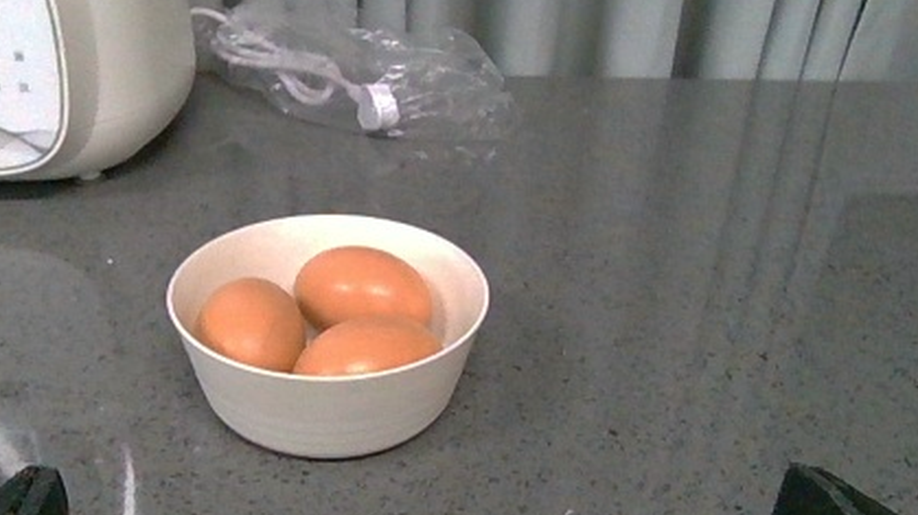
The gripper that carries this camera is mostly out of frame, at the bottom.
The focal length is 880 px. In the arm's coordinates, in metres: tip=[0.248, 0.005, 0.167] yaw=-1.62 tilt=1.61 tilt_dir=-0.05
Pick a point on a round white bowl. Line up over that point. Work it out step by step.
Round white bowl: pixel (327, 415)
Spot straight below the gripper: below the picture
Offset right in the picture ≈ -0.014 m
Offset up in the picture ≈ 0.158 m
Picture right, in the arm's axes = (cos(yaw), sin(yaw)) = (cos(-1.62), sin(-1.62)) = (-0.049, -0.999)
Picture up, in the arm's axes = (-sin(yaw), cos(yaw)) = (0.999, -0.049)
Move = offset right × picture right + offset up × picture up = -0.014 × (-0.049, -0.999) + 0.158 × (0.999, -0.049) = (0.159, 0.006) m
Target = tip + move = (0.248, 0.005) + (0.159, 0.006) = (0.407, 0.011) m
Length of the move = √(0.159² + 0.006²) = 0.159 m
Lined up to begin with (within 0.02 m)? 0.159 ≥ 0.02, so no
